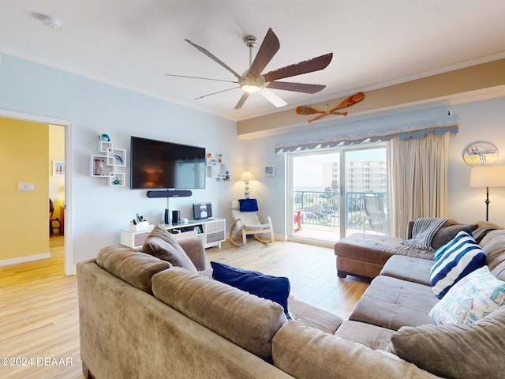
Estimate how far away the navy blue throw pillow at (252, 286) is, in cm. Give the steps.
Opposite edges: (210, 262), (288, 304)
Real size ≈ 40.3 cm
Size in pixels = √((288 - 210)² + (304 - 262)²) = 89 px
Focal length ≈ 240 px
Distance = focal length · real size / size in pixels = 240 · 40.3 / 89 = 108.7 cm
